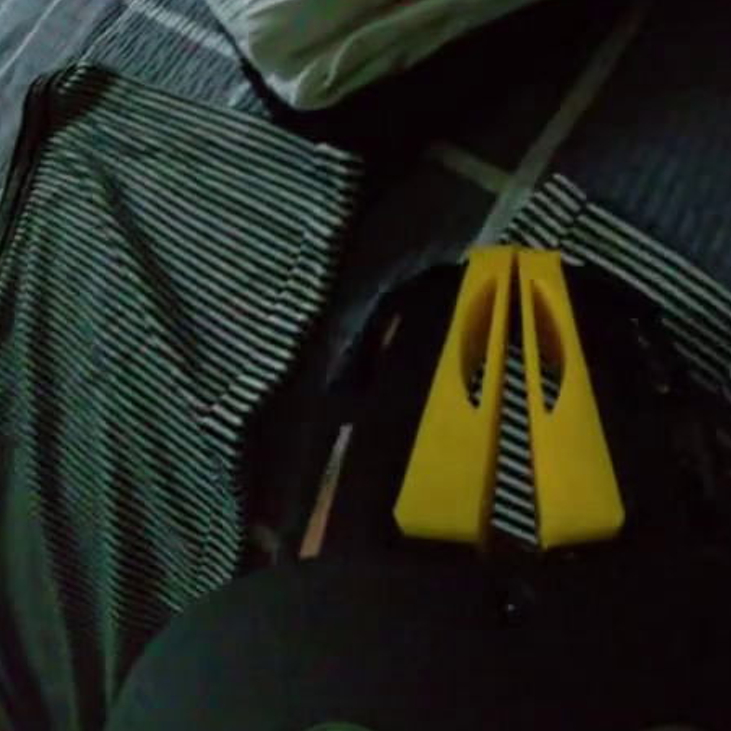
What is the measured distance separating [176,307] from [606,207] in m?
0.315

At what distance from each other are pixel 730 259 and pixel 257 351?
0.323 m

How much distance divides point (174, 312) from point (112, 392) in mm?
94

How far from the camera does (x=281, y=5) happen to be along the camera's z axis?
0.700ft

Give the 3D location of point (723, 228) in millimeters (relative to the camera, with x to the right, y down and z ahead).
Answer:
(233, -83, 227)

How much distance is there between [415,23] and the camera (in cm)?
21.6

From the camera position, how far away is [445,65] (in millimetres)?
286

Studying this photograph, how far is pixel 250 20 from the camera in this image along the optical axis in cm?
22.4

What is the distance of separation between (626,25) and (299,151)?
276mm

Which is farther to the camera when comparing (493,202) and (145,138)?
(145,138)

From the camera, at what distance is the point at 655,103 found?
24.2 centimetres

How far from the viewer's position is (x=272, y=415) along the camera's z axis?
320 millimetres

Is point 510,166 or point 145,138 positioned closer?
point 510,166

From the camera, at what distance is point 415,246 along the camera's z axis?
0.963 ft

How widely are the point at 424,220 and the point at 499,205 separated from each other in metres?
0.051

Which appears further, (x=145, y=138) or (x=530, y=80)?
(x=145, y=138)

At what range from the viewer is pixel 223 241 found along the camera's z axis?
1.096 ft

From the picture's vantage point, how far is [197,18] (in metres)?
0.382

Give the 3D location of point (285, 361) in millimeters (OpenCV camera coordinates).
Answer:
(-52, -2, 301)

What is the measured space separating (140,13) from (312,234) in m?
0.402

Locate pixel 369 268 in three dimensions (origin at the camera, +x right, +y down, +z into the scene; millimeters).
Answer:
(2, -63, 303)
